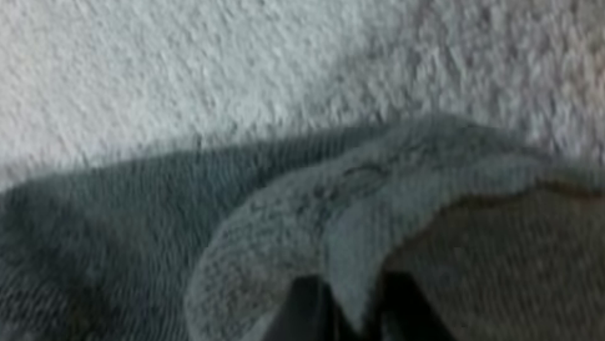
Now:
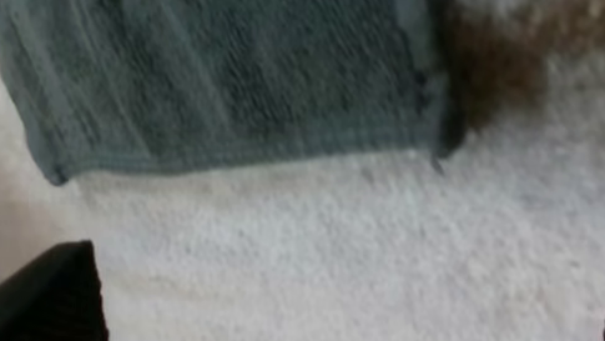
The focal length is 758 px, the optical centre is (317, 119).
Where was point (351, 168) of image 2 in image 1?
out of view
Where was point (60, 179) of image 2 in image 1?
out of view
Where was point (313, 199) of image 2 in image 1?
out of view
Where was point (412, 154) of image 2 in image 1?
out of view
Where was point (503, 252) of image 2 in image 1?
out of view
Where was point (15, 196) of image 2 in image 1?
out of view
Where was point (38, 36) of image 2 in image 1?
out of view
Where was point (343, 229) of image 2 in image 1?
out of view
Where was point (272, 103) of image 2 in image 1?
out of view
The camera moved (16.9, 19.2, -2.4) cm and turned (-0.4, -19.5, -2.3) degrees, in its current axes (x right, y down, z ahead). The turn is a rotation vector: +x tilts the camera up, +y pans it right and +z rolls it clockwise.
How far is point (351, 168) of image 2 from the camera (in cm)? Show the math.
In image 1: out of view, so can't triangulate
Depth ≈ 19.7 cm
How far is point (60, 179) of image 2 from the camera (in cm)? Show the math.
In image 1: out of view, so can't triangulate
Depth ≈ 36.1 cm
